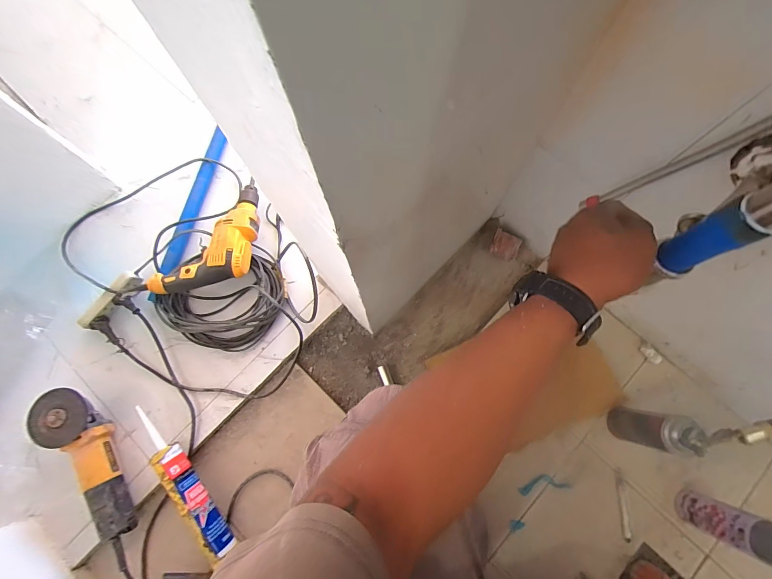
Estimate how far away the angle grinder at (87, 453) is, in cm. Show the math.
Opposite edges: (43, 393), (136, 525)
Real span ≈ 29.8 cm
Span in pixels = √((136 - 43)² + (525 - 393)²) = 161 px
Focal length ≈ 350 px
Depth = focal length × real span / span in pixels = 350 × 29.8 / 161 = 64.8 cm
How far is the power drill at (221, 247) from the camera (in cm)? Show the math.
Opposite edges: (147, 290), (255, 187)
Real span ≈ 31.0 cm
Span in pixels = √((255 - 147)² + (290 - 187)²) = 149 px
Depth = focal length × real span / span in pixels = 350 × 31.0 / 149 = 72.8 cm
